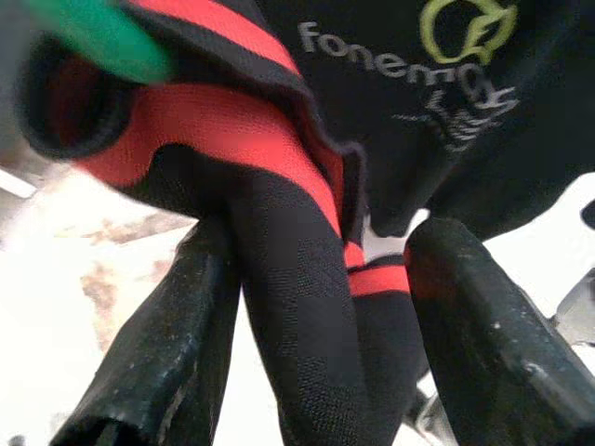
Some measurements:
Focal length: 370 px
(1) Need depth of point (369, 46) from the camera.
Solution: 25.5 centimeters
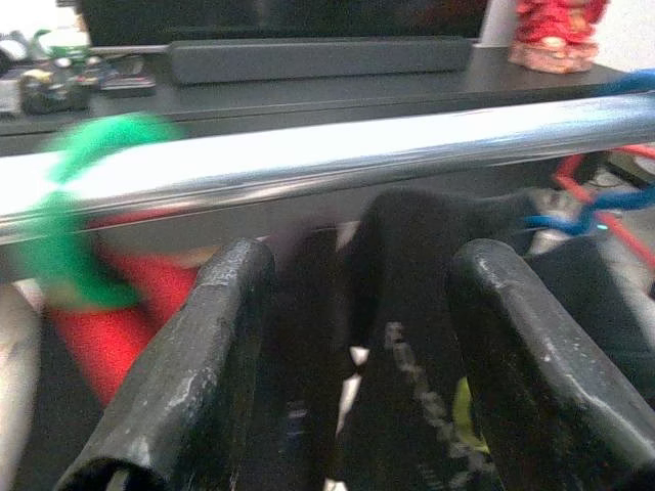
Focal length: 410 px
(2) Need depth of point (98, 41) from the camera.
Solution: 86.8 centimeters
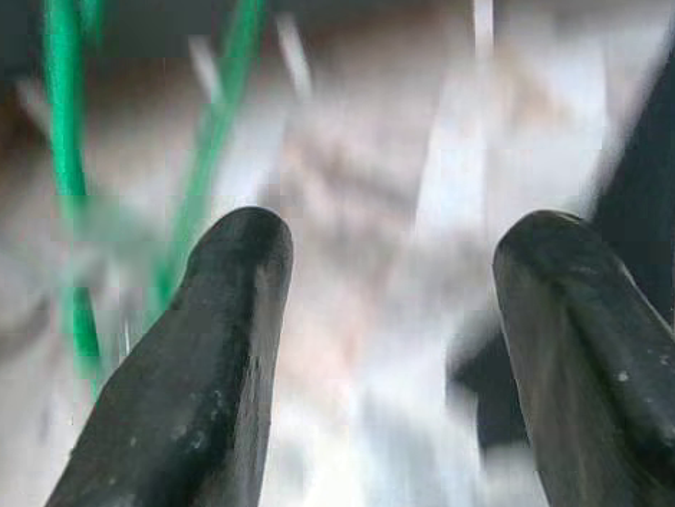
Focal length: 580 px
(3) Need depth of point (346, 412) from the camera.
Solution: 82.9 centimeters
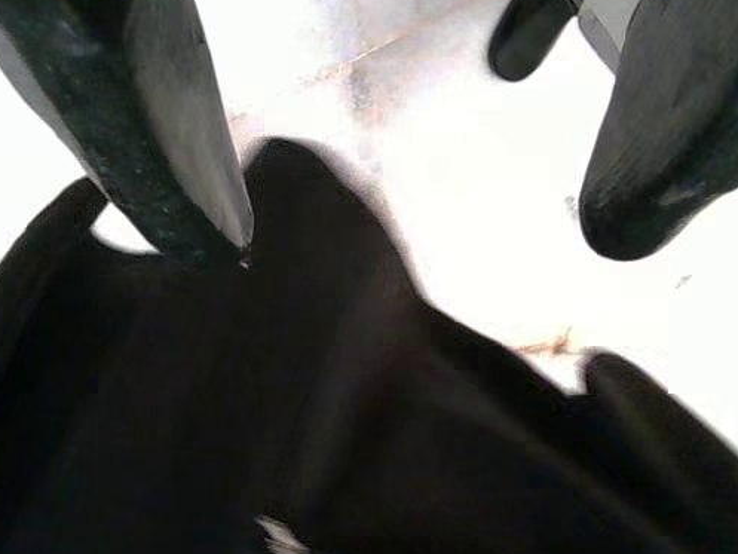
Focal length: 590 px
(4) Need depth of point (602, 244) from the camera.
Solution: 9.8 centimeters
